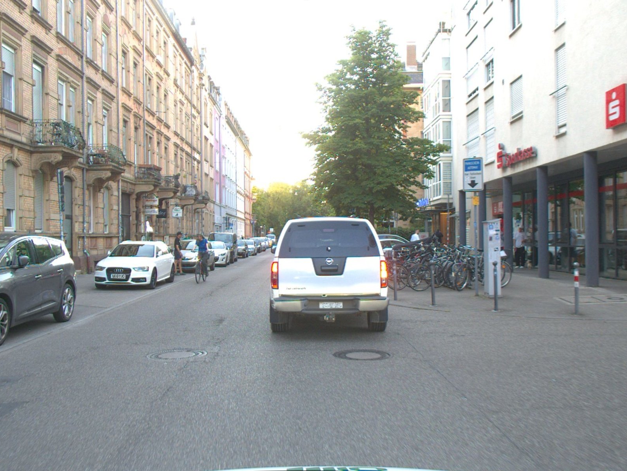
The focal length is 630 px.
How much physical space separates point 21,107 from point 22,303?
12839 mm

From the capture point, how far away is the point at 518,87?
68.2 ft

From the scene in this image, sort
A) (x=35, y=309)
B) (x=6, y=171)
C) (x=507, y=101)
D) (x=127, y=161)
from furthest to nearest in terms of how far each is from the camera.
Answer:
1. (x=127, y=161)
2. (x=507, y=101)
3. (x=6, y=171)
4. (x=35, y=309)

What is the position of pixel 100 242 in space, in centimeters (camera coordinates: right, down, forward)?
(-978, 30, 2894)

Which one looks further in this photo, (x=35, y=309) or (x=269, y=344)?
(x=35, y=309)

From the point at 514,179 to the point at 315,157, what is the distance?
15.4 m

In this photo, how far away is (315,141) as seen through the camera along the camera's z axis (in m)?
37.3

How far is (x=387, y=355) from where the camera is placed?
832 centimetres

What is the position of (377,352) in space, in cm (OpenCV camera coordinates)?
(86, 149, 848)

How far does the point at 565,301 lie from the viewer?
45.2ft

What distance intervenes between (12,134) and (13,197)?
1.94 m

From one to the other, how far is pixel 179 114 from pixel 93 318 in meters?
37.5

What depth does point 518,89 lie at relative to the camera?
20.8m

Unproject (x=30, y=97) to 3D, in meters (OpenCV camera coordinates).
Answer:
(-9.69, -4.49, 21.46)

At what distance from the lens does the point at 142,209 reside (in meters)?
36.8

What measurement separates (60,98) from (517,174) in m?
17.0

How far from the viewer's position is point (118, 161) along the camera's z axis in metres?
27.8

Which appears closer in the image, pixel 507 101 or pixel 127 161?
pixel 507 101

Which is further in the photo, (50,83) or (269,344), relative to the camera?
(50,83)

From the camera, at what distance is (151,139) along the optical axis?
130ft

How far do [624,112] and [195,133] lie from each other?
45.8 metres

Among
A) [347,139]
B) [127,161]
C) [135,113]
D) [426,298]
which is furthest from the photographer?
[347,139]

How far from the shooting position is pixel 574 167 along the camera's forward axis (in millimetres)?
19619
